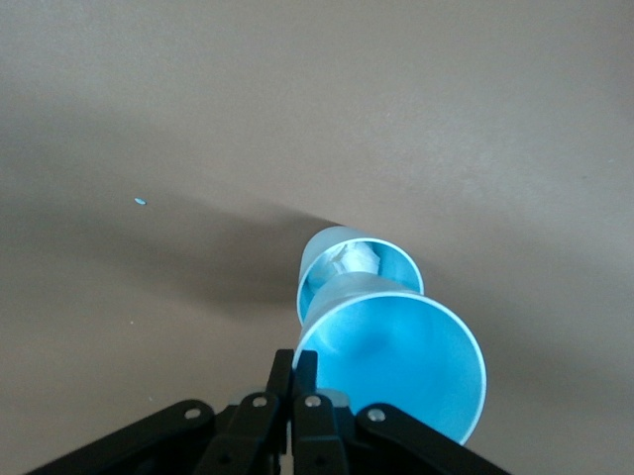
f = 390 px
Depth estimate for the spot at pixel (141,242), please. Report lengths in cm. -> 28.1 cm
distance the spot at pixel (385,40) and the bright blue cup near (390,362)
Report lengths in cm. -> 21.6 cm
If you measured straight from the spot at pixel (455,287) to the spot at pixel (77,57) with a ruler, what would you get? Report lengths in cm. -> 32.3 cm
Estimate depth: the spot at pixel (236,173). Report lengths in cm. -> 27.8 cm
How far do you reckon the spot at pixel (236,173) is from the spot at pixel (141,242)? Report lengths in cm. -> 8.7 cm
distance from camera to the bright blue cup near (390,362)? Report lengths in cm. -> 21.0 cm
